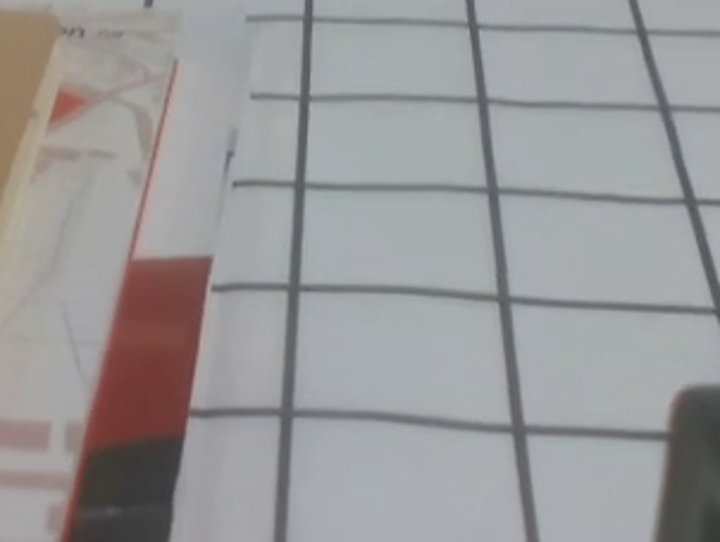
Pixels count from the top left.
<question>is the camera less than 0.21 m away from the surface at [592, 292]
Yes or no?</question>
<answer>No.</answer>
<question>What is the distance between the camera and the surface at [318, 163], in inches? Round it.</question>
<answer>Roughly 14 in.</answer>
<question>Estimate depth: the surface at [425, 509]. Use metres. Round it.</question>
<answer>Roughly 0.28 m.</answer>
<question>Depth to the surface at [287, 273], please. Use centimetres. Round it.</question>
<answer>Roughly 33 cm.</answer>
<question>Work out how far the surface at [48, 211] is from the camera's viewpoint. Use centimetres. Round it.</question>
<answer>Roughly 32 cm.</answer>
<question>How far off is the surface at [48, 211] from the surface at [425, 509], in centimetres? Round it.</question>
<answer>Roughly 11 cm.</answer>
